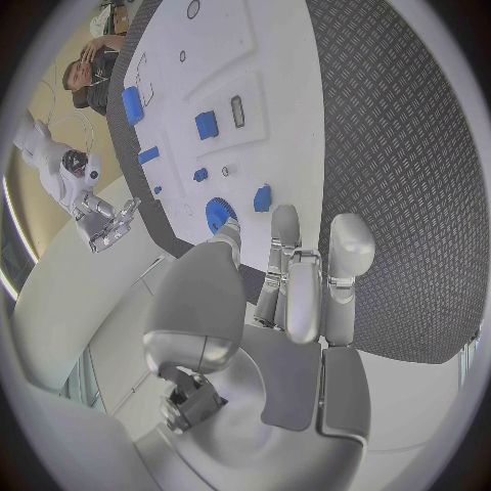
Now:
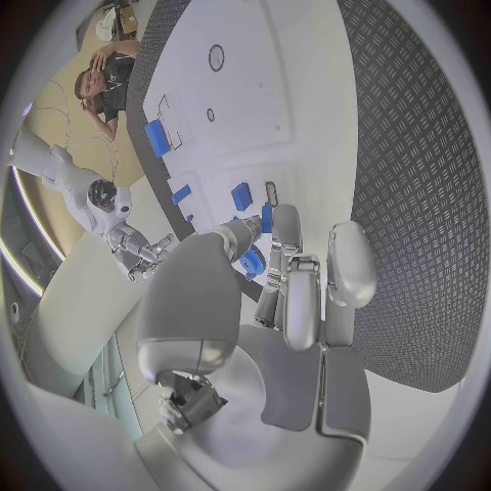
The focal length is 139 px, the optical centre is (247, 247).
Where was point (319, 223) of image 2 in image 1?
[292, 134]
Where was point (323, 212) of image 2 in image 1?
[295, 118]
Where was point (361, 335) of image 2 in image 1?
[360, 297]
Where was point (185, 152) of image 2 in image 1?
[157, 112]
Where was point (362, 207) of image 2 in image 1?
[336, 104]
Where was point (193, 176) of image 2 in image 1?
[162, 135]
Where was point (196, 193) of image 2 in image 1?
[164, 153]
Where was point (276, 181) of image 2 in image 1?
[242, 96]
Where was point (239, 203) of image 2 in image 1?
[203, 126]
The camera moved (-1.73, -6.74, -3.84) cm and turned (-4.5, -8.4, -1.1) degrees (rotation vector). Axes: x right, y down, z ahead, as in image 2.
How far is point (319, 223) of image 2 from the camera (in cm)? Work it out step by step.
Same point in image 1: (292, 134)
Lens distortion: too large to triangulate
Depth: about 12.9 cm
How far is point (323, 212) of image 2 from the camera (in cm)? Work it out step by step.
Same point in image 1: (295, 118)
Lens distortion: too large to triangulate
Depth: about 12.0 cm
